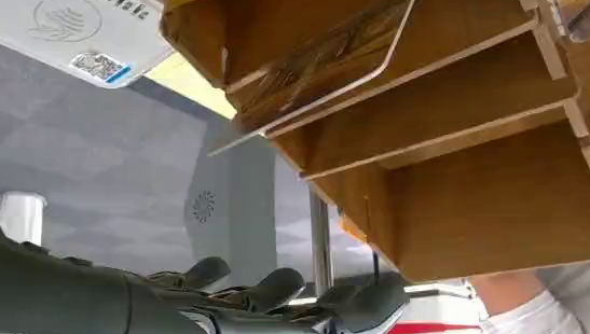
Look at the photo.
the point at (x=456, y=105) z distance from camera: 16.4 cm
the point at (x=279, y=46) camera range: 16.1 cm
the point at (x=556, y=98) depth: 14.5 cm
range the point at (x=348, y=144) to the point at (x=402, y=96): 2.8 cm
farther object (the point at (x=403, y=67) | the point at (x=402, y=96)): the point at (x=402, y=96)
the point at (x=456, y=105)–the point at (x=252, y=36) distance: 7.6 cm
